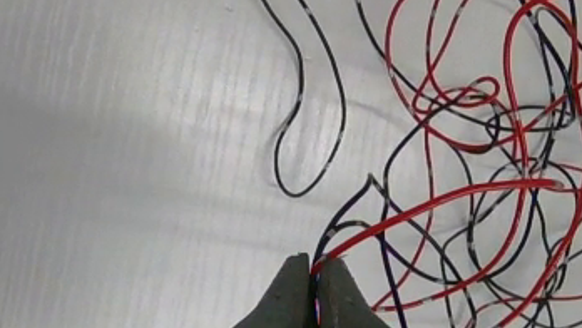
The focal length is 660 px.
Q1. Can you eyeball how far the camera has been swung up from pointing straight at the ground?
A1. 19 degrees.

